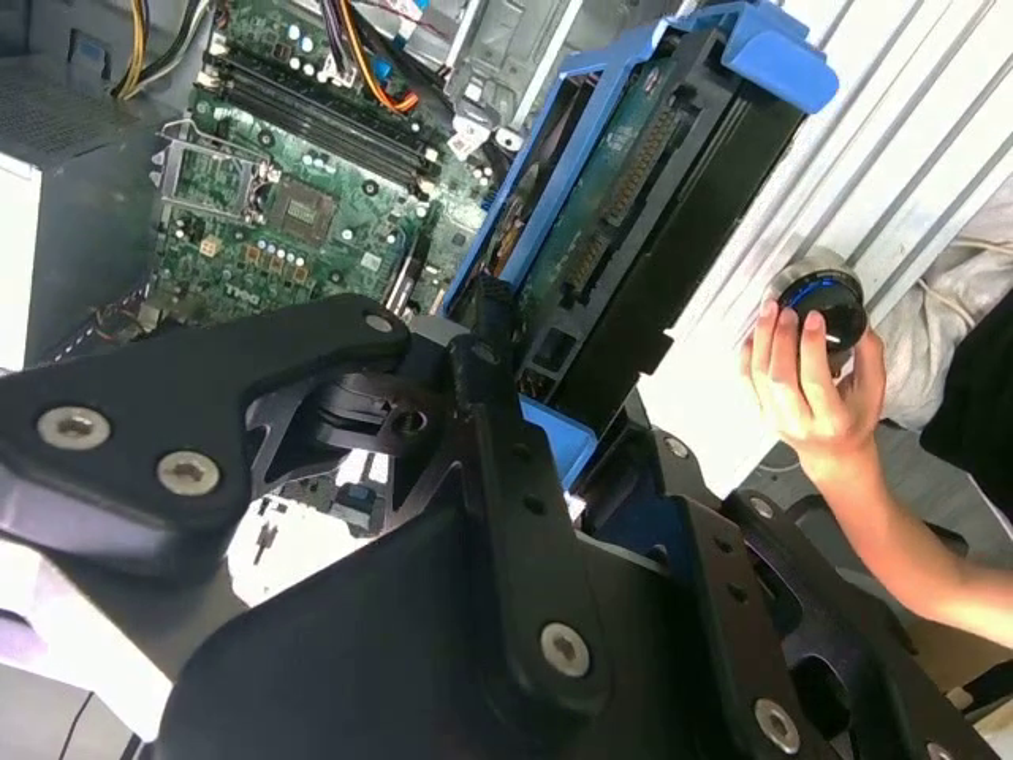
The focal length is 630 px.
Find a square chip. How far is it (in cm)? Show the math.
Pixel: (301, 212)
Edge pixels: (274, 198), (330, 225)
Size in the image = √((330 - 274)² + (225 - 198)²) = 62 px
Real size ≈ 4.2 cm
Distance = focal length · real size / size in the image = 630 · 4.2 / 62 = 42.7 cm
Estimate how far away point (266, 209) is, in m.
0.45
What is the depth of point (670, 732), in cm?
6.8
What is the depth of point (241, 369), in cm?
8.4
